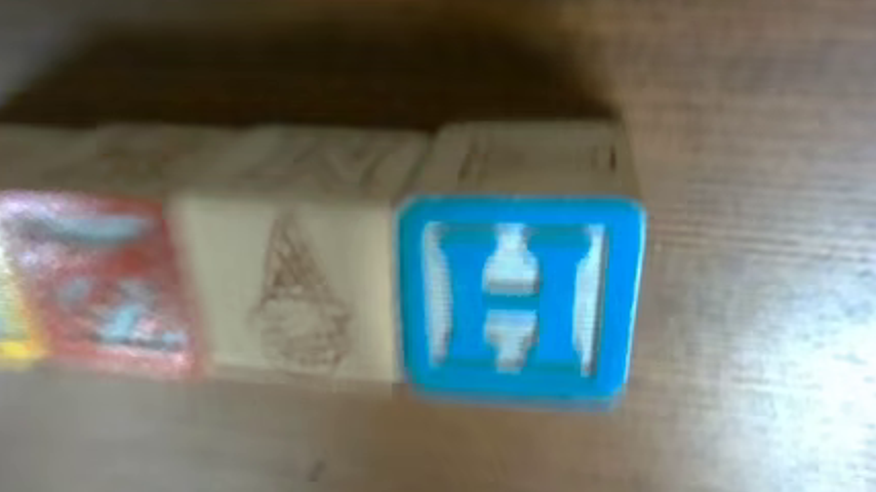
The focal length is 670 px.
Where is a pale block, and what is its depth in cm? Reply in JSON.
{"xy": [286, 206], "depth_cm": 8.8}
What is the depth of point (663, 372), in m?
0.126
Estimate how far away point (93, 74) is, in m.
0.116
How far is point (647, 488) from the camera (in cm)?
14.2
